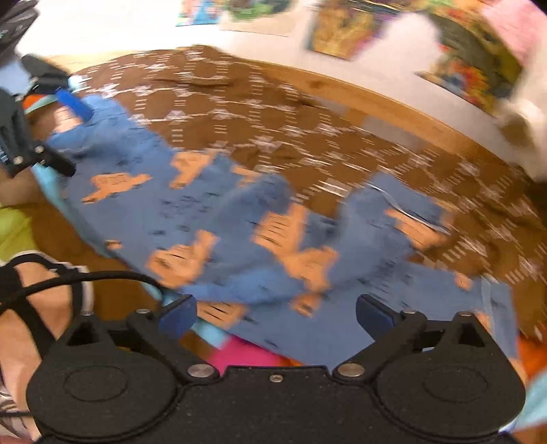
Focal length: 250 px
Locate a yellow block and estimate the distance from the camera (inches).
Not visible.

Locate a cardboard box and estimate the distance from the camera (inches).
Not in the image.

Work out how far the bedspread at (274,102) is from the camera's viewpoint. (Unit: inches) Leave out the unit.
20.1

